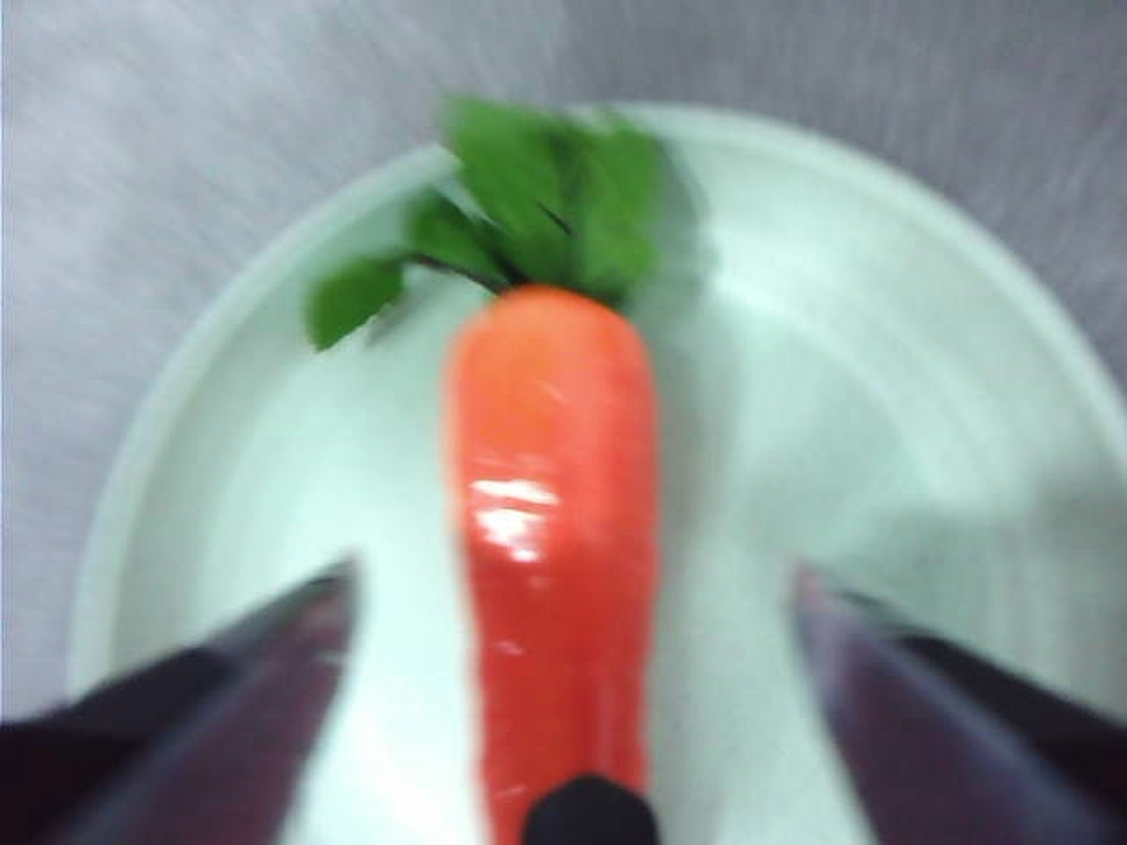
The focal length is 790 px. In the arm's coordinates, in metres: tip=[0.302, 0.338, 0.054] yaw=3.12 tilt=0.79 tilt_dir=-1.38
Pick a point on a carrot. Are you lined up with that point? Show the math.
Carrot: pixel (550, 395)
Where the gripper would land, going straight down: (576, 573)
Offset right in the image ~ -0.003 m
Offset up in the image ~ 0.029 m
Image right, in the arm's axes = (cos(yaw), sin(yaw)) = (cos(3.12), sin(3.12)) = (-1.000, 0.022)
Image up, in the arm's axes = (-sin(yaw), cos(yaw)) = (-0.022, -1.000)
Move = offset right * image right + offset up * image up = -0.003 * (-1.000, 0.022) + 0.029 * (-0.022, -1.000) = (0.002, -0.029) m
Target = tip + move = (0.302, 0.338) + (0.002, -0.029) = (0.304, 0.309) m
Length of the move = sqrt(0.002**2 + (-0.029)**2) = 0.029 m
Lined up (within 0.02 m)? 0.029 >= 0.02, so no
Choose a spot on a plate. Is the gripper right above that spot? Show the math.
Plate: pixel (886, 412)
Where the gripper would land, going straight down: (576, 573)
Offset right in the image ~ 0.058 m
Offset up in the image ~ 0.036 m
Image right, in the arm's axes = (cos(yaw), sin(yaw)) = (cos(3.12), sin(3.12)) = (-1.000, 0.022)
Image up, in the arm's axes = (-sin(yaw), cos(yaw)) = (-0.022, -1.000)
Move = offset right * image right + offset up * image up = 0.058 * (-1.000, 0.022) + 0.036 * (-0.022, -1.000) = (-0.059, -0.035) m
Target = tip + move = (0.302, 0.338) + (-0.059, -0.035) = (0.243, 0.303) m
Length of the move = sqrt((-0.059)**2 + (-0.035)**2) = 0.069 m
Lined up (within 0.02 m)? 0.069 >= 0.02, so no
